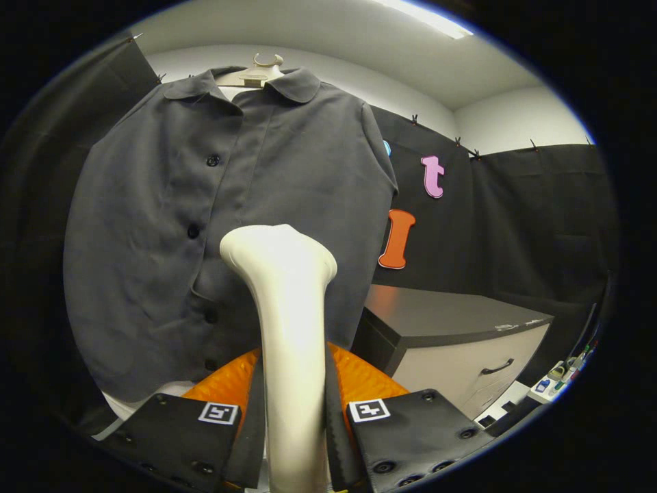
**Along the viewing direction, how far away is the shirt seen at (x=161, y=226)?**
21 centimetres

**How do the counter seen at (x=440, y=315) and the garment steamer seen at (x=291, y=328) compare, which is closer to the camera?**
the garment steamer

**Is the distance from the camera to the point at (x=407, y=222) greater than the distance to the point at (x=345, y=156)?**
yes

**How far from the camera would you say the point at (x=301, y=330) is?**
11 centimetres

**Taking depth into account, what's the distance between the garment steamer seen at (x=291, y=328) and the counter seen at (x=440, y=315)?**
29 centimetres

